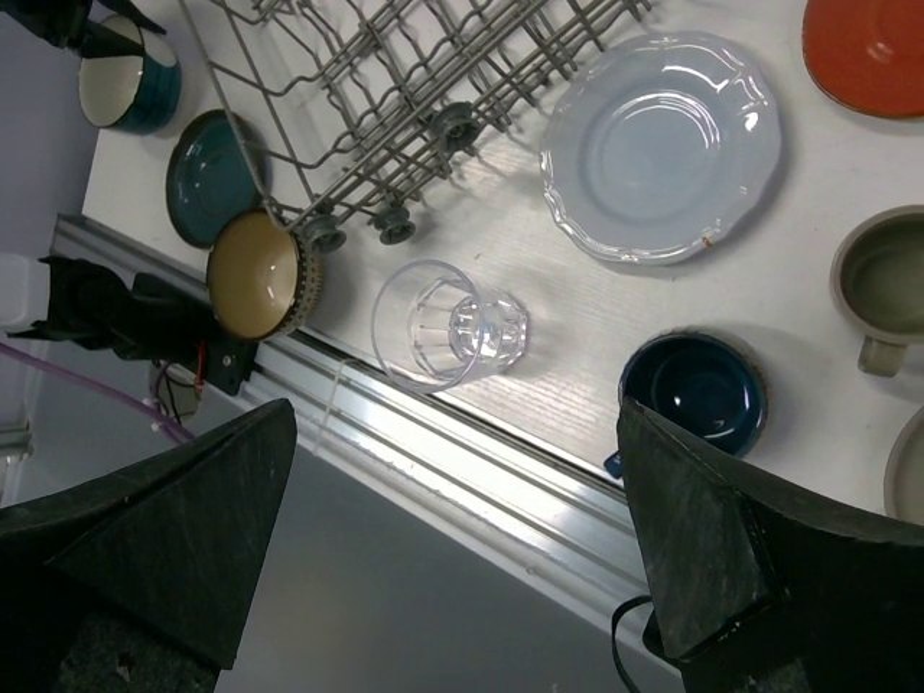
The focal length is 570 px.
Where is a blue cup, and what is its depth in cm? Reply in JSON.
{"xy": [130, 93], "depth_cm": 55.2}
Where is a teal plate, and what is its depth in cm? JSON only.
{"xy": [210, 181], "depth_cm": 57.9}
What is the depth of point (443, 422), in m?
0.45
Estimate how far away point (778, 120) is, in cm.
34.2
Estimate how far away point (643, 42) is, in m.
0.37
